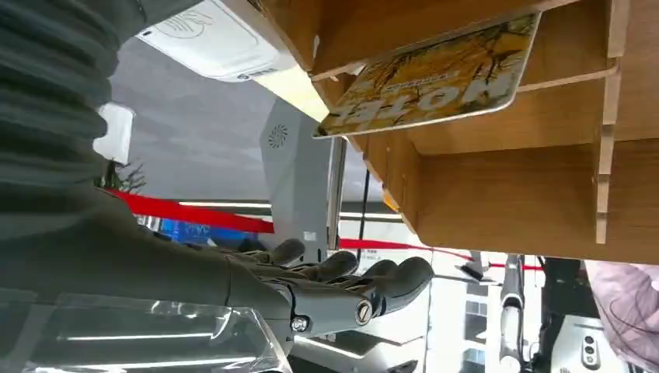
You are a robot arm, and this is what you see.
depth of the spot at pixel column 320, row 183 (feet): 4
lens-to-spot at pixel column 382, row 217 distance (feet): 18
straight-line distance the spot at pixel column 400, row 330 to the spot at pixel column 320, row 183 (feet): 15
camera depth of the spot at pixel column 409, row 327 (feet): 17
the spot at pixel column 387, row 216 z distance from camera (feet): 17
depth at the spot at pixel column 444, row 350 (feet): 18
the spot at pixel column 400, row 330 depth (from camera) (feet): 16
